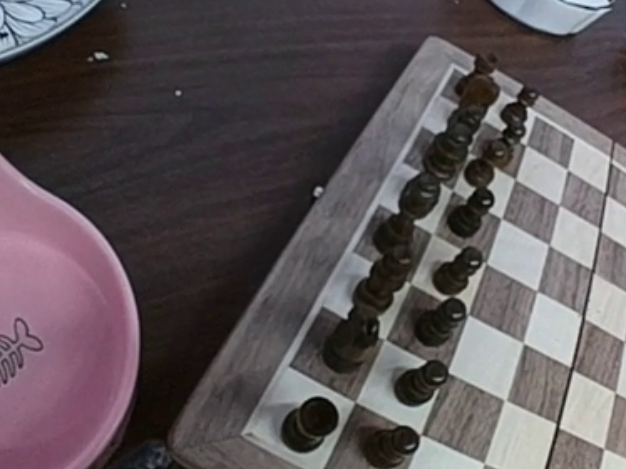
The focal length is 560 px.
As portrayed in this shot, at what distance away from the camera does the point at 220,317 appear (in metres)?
0.247

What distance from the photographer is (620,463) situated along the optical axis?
0.728 ft

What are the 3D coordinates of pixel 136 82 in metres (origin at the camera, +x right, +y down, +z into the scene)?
(-0.101, -0.083, 0.300)

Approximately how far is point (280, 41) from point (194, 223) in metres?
0.143

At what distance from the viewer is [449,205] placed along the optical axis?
10.85 inches

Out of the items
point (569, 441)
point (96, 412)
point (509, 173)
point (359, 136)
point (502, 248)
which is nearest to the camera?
point (96, 412)

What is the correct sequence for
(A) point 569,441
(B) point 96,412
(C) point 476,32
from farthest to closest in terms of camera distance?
1. (C) point 476,32
2. (A) point 569,441
3. (B) point 96,412

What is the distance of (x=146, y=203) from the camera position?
0.871 ft

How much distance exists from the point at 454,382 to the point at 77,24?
0.957ft

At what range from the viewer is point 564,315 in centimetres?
25.6

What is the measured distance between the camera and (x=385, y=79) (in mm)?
346

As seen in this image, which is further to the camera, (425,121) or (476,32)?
(476,32)

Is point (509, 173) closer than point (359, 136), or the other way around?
point (509, 173)

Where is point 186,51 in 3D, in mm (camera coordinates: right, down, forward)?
(-78, -107, 320)

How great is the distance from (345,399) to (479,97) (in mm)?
168

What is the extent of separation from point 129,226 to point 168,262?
0.085 ft

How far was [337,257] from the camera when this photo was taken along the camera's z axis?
24.7 centimetres

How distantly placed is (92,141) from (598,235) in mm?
279

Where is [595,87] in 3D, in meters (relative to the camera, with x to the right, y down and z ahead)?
(0.226, -0.117, 0.404)

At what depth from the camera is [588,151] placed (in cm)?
32.2

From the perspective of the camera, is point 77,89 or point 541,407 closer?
point 541,407

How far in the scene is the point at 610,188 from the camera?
31.0cm

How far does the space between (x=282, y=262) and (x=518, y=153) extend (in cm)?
15.6
